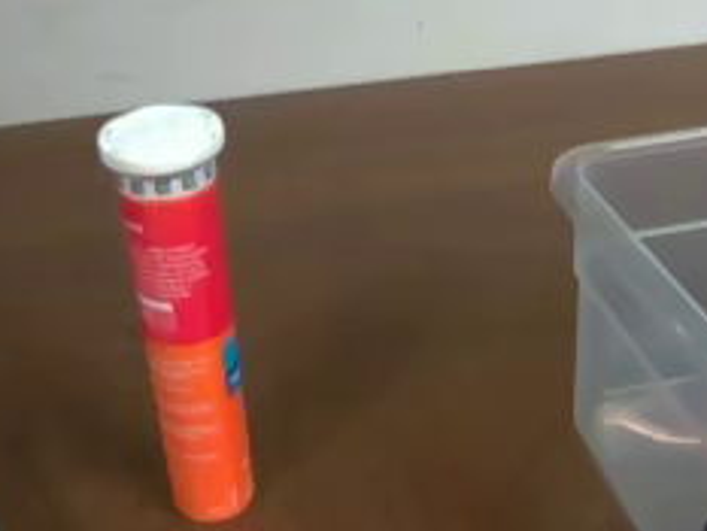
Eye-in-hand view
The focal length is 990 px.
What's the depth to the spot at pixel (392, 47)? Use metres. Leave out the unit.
0.633
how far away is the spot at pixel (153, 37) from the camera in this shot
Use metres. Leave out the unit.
0.604
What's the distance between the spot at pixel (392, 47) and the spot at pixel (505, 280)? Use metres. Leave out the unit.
0.244
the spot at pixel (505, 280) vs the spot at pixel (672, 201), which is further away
spot at pixel (505, 280)
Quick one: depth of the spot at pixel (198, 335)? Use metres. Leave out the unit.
0.287
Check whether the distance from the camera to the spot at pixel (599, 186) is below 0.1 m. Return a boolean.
false
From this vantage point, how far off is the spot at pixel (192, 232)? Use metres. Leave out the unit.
0.267
